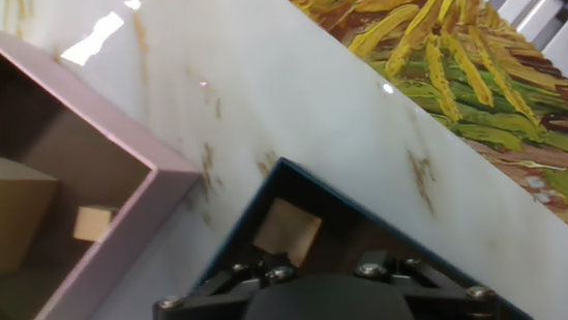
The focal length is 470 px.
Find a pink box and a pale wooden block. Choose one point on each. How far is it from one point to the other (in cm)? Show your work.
Pink box: at (124, 144), depth ~ 23.5 cm
Pale wooden block: at (287, 231), depth ~ 29.0 cm
Gap across the image ~ 9.4 cm
Depth gap = 29.0 - 23.5 = 5.5 cm
Straight-line distance = sqrt(gap across the image**2 + depth gap**2) = sqrt(9.4**2 + 5.5**2) = 10.9 cm
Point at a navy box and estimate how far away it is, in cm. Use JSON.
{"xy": [274, 180], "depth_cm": 29.0}
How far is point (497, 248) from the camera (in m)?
0.296
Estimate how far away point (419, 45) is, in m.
0.312
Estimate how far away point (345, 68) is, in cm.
31.2
